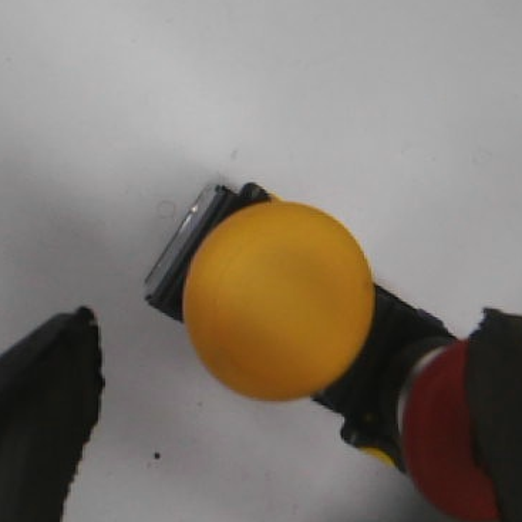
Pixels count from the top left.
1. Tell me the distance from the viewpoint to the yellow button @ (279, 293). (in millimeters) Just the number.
135
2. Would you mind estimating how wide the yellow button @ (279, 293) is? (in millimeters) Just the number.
38
